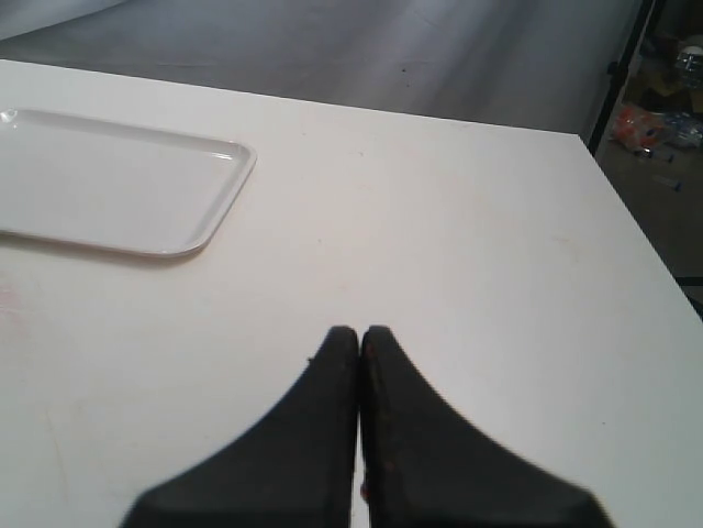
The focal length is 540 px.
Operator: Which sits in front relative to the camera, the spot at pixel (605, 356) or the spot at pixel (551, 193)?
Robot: spot at pixel (605, 356)
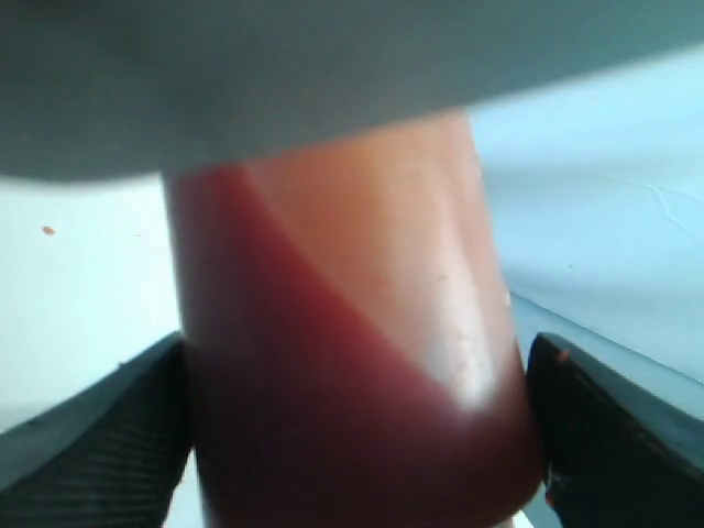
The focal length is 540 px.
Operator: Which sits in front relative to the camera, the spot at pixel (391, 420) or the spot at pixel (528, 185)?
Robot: spot at pixel (391, 420)
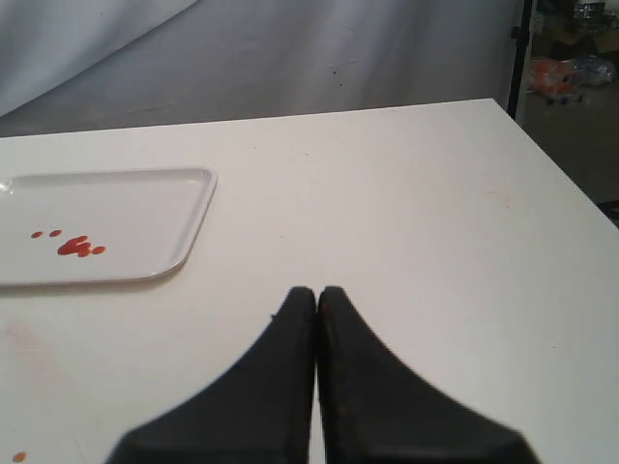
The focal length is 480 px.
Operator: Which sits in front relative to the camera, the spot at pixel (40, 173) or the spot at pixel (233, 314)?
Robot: spot at pixel (233, 314)
